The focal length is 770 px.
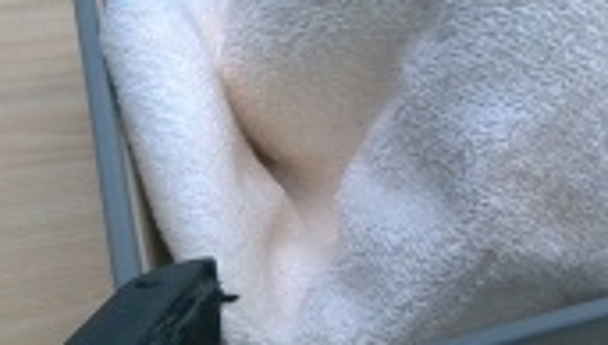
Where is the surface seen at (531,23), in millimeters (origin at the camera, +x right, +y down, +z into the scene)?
(42, -27, 141)

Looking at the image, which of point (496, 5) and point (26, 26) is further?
point (26, 26)

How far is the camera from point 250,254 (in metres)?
0.185

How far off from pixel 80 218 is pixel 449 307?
18.4 cm

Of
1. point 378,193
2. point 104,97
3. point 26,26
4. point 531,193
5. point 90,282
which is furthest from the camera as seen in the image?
point 26,26

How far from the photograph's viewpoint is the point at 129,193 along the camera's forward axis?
0.601 feet

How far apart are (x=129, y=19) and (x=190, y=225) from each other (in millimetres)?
63

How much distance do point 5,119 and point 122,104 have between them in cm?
15.4

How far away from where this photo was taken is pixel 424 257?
151 mm

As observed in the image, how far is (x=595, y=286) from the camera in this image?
14.8 cm

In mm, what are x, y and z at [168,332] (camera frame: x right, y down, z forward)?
(-14, 17, 85)

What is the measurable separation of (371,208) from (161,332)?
0.093m

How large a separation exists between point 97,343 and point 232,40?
0.505ft

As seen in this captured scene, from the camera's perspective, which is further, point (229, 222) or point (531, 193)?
point (229, 222)

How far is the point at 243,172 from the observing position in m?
0.215

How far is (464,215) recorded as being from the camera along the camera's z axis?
14.7cm

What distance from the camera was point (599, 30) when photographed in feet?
0.444

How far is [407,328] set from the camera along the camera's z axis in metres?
0.152

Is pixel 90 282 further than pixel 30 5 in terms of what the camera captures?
No

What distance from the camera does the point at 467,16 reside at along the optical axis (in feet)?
0.492

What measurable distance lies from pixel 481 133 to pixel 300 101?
7.8 cm

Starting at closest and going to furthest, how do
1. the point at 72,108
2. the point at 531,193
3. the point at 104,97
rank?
the point at 531,193
the point at 104,97
the point at 72,108

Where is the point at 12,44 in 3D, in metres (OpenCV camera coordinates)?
(-0.131, -0.057, 0.380)
